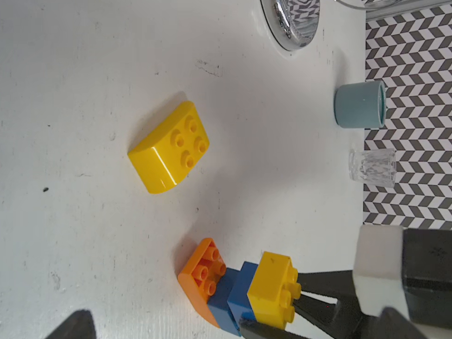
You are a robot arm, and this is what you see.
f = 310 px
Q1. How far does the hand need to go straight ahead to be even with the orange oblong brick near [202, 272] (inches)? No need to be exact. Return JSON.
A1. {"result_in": 4}

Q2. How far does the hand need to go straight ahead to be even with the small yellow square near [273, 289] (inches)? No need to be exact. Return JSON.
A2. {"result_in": 3}

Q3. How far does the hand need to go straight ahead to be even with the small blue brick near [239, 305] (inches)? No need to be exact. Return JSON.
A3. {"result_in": 3}

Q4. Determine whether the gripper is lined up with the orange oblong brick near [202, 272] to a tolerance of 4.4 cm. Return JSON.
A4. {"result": false}

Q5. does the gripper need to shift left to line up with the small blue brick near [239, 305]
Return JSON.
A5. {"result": false}

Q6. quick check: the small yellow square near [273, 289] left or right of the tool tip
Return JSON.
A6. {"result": "right"}

